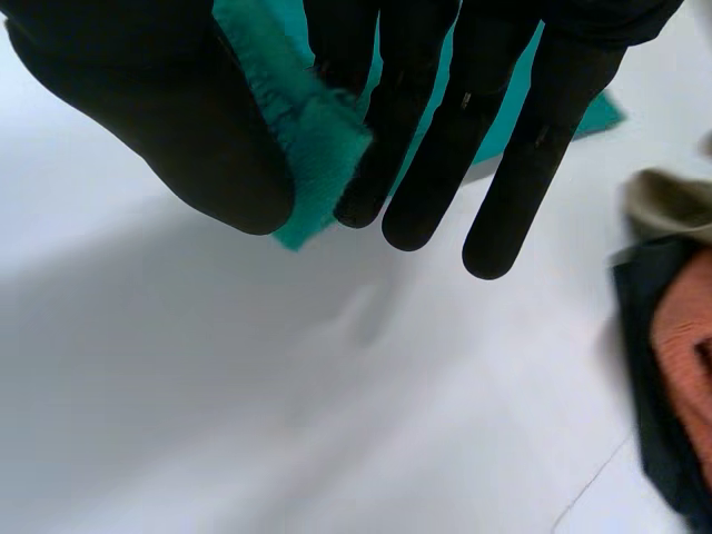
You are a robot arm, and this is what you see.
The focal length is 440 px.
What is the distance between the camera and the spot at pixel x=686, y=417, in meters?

0.233 m

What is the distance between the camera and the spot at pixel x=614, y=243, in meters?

0.307 m

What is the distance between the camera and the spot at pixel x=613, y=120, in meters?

0.370 m

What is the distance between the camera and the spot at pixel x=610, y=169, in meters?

0.338 m

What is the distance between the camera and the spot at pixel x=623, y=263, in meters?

0.303 m

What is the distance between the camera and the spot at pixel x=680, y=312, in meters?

0.225 m

